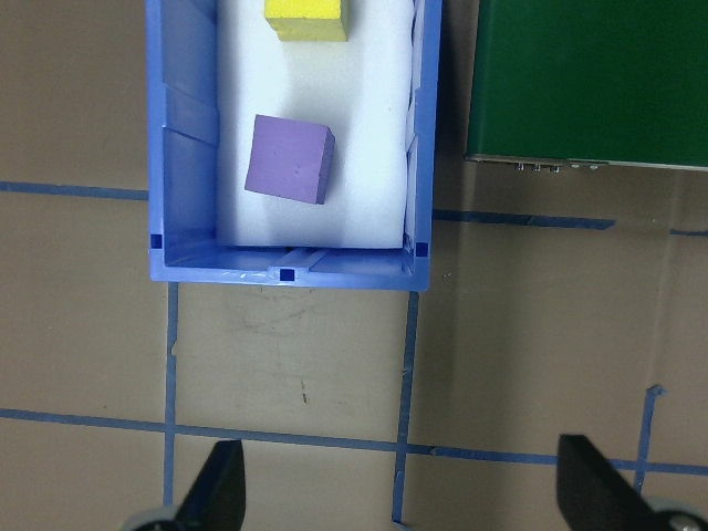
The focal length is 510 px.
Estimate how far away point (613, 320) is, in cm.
48.9
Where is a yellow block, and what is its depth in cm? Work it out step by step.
Location: (306, 18)
Opposite edges: (267, 21), (345, 21)
Apparent size = 345 - 267 = 78 px
Real size ≈ 6.0 cm
Distance from the camera = focal length × real size / apparent size = 510 × 6.0 / 78 = 39.2 cm
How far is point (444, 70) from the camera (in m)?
0.471
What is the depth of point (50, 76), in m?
0.494
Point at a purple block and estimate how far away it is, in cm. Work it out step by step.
Location: (290, 160)
Opposite edges: (284, 198), (296, 121)
Apparent size = √((296 - 284)² + (198 - 121)²) = 78 px
Real size ≈ 6.0 cm
Distance from the camera = focal length × real size / apparent size = 510 × 6.0 / 78 = 39.2 cm
